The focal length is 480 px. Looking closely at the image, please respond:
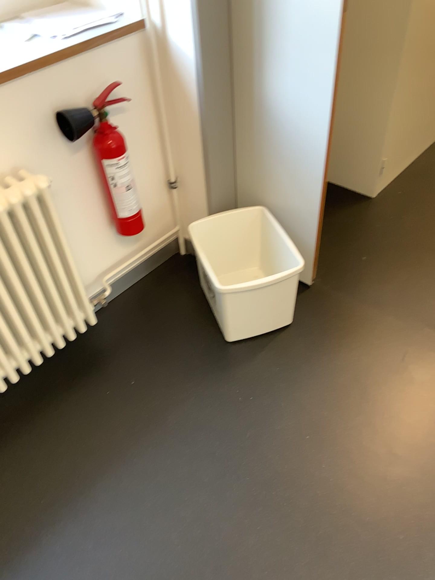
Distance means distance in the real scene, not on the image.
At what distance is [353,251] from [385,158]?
59cm

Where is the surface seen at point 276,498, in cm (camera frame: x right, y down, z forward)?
(17, 62, 139)

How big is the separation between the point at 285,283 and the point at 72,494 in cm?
96

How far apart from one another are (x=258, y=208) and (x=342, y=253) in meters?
0.48

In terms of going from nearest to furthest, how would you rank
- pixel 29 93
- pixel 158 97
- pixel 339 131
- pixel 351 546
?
pixel 351 546 < pixel 29 93 < pixel 158 97 < pixel 339 131

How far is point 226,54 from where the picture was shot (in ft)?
5.26

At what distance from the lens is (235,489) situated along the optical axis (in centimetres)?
141

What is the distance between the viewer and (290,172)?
1.72 metres

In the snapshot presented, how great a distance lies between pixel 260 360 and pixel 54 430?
744mm

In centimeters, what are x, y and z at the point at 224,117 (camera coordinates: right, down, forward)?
(3, -60, 175)

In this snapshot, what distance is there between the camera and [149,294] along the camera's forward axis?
203 centimetres

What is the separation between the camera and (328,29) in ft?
4.41

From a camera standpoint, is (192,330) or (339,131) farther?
(339,131)

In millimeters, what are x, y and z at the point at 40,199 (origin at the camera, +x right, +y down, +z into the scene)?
(-503, -242, 1378)

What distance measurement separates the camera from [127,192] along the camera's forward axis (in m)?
1.70

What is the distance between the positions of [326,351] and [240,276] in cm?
46

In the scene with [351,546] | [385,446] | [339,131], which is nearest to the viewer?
[351,546]

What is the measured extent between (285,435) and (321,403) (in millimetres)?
174

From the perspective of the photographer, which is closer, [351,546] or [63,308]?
[351,546]

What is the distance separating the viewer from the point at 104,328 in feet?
6.23

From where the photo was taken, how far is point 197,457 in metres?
1.49

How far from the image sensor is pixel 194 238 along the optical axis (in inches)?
73.2

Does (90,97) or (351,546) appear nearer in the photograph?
(351,546)
